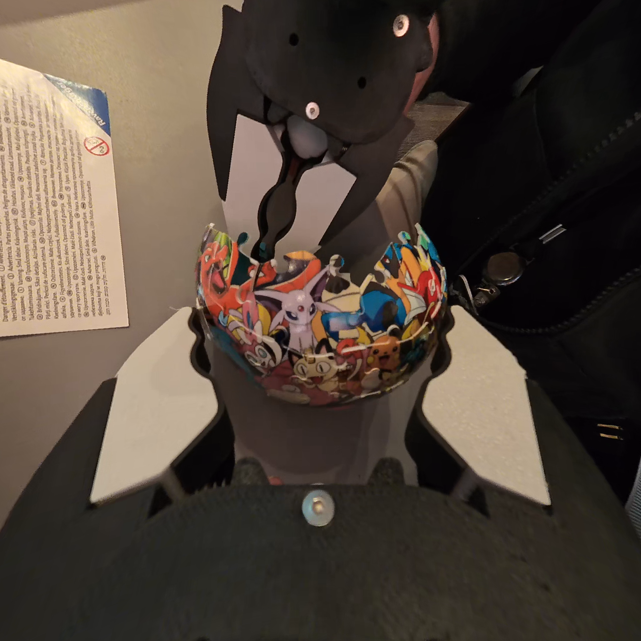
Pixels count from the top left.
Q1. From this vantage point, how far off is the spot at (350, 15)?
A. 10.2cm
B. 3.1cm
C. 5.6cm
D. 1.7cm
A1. A

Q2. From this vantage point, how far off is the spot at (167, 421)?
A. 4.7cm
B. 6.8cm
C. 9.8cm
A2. B

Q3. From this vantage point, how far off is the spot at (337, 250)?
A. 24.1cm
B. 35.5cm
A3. A

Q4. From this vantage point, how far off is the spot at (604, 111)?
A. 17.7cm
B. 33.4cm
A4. A

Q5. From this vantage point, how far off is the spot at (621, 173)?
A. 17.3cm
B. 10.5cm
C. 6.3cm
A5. A

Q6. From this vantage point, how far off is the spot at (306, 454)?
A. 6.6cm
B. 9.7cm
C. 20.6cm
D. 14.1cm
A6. C

